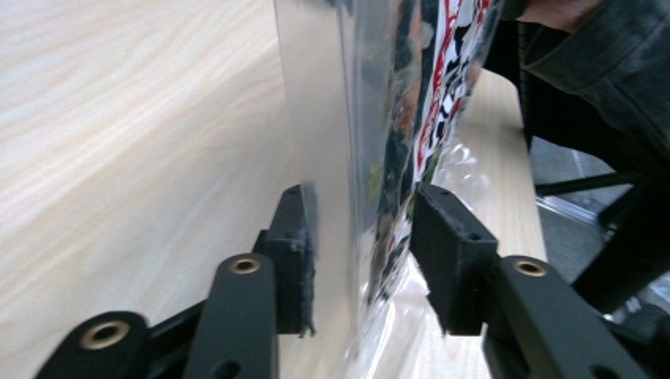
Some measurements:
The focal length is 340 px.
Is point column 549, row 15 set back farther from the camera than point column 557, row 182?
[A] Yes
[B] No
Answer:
B
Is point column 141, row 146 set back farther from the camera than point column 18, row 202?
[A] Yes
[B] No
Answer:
A
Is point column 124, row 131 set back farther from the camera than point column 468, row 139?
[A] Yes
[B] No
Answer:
B
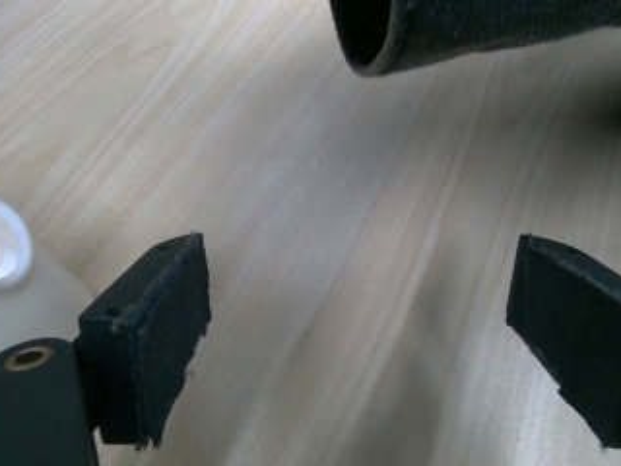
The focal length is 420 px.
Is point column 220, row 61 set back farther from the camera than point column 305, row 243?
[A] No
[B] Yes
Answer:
B
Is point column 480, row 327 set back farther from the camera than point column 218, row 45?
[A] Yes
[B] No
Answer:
B
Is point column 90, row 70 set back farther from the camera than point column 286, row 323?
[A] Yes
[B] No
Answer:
A
